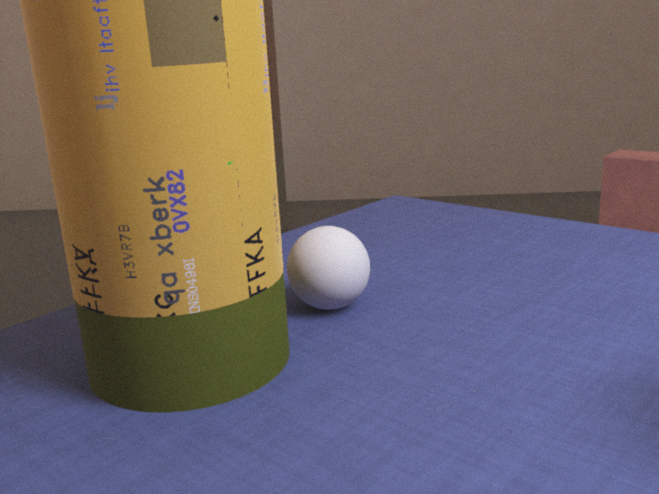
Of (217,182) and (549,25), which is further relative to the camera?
(549,25)

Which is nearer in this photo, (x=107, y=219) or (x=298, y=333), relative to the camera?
(x=107, y=219)

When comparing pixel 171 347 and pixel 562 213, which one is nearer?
pixel 171 347

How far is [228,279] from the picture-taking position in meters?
0.25

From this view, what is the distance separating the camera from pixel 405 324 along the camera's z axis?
1.056 ft

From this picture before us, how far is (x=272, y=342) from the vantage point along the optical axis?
0.27 metres

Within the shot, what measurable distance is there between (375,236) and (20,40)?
359.8 cm

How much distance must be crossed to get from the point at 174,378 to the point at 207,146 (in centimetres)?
8.8

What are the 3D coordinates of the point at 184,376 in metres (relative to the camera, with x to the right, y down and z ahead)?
(-0.055, 0.049, 0.253)

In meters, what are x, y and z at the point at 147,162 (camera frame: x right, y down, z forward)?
(-0.062, -0.029, 0.227)

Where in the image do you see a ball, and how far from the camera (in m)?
(328, 267), 0.321 m

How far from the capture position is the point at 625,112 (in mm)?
3372

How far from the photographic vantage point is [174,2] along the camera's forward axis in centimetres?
21.5

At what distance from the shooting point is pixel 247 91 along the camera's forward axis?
0.792ft

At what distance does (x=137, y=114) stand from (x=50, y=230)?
337.1 centimetres

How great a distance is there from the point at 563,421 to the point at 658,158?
1867mm

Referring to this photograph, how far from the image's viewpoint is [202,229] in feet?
0.78

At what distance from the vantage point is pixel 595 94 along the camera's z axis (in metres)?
3.35
